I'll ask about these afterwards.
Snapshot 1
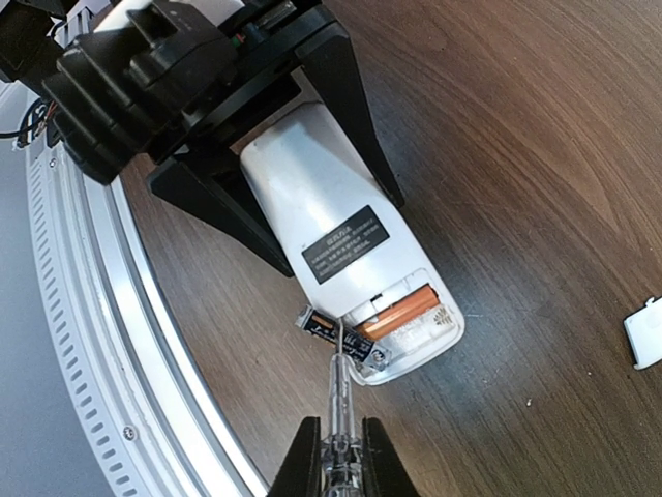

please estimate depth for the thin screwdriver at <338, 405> 9.5 centimeters.
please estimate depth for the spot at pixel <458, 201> 19.9 centimeters.
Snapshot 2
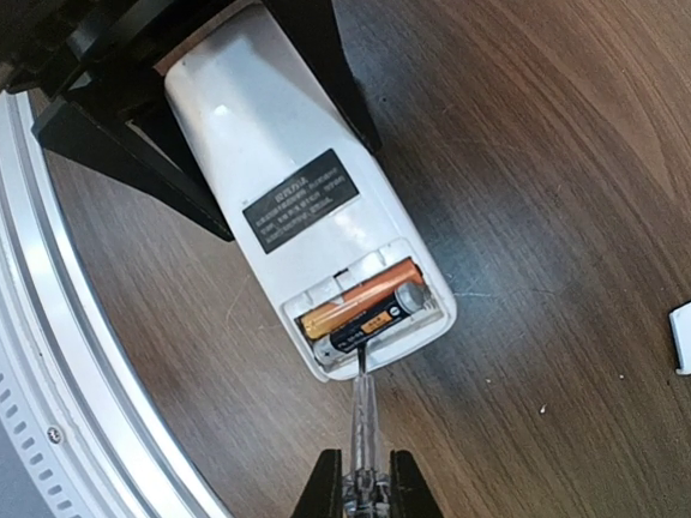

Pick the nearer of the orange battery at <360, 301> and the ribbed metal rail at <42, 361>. The orange battery.
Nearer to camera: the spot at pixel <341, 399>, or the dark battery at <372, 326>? The dark battery at <372, 326>.
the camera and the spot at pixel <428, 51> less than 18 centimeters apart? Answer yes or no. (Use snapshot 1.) No.
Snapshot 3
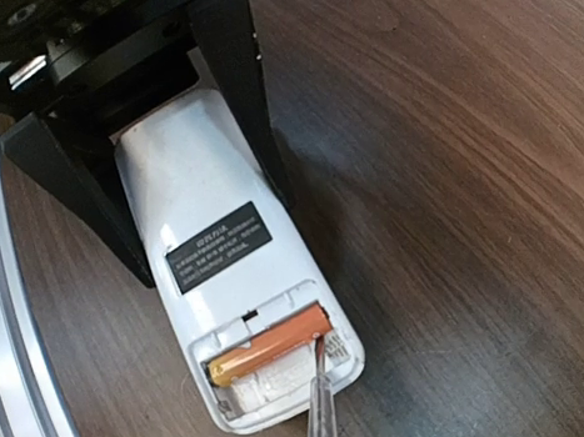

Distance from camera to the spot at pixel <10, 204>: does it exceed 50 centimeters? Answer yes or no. No.
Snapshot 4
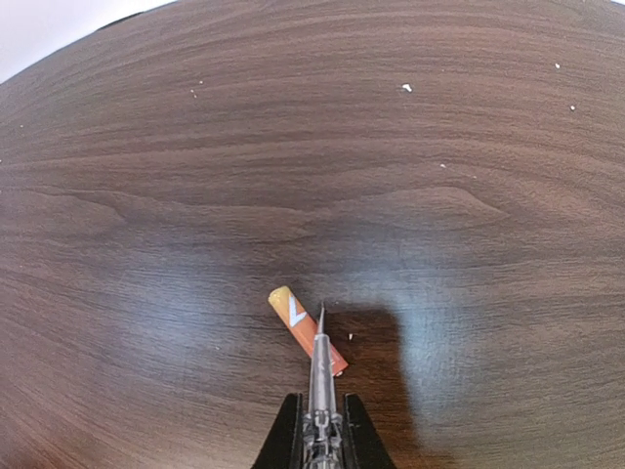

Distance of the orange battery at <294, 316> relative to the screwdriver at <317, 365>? 3.4 centimeters.
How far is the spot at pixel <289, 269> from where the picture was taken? 14.9 centimeters.
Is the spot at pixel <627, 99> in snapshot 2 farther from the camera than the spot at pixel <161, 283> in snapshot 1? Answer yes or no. No.
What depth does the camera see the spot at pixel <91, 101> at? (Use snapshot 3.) 15.3 centimeters.
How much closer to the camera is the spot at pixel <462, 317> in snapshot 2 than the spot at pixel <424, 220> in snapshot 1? 3.6 centimeters.
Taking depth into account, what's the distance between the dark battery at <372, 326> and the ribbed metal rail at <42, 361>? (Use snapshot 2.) 19.6 centimeters.
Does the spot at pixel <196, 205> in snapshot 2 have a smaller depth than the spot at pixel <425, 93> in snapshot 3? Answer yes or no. Yes.
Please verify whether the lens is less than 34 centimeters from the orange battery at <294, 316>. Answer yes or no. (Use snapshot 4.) Yes.
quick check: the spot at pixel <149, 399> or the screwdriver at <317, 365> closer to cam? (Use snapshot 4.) The screwdriver at <317, 365>.
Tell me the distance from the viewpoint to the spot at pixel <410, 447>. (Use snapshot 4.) 11.4 centimeters.
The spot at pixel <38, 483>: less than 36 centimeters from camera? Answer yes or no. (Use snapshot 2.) Yes.
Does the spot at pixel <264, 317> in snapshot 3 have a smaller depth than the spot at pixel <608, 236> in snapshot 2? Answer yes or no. Yes.
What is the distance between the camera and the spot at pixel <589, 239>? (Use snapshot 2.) 15.9 centimeters.
